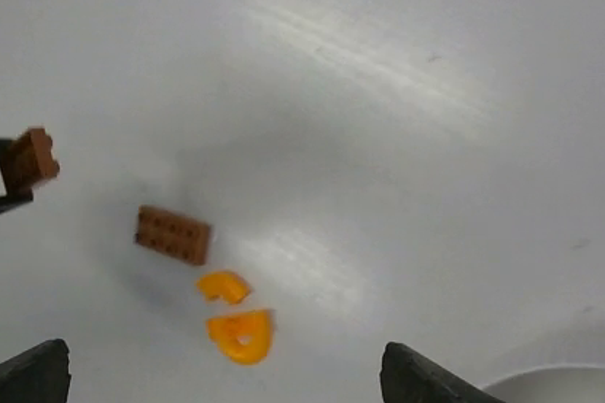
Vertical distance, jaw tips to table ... 235 millimeters
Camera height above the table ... 357 millimeters
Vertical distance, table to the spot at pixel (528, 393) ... 23 millimeters
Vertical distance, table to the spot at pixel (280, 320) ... 0 millimeters
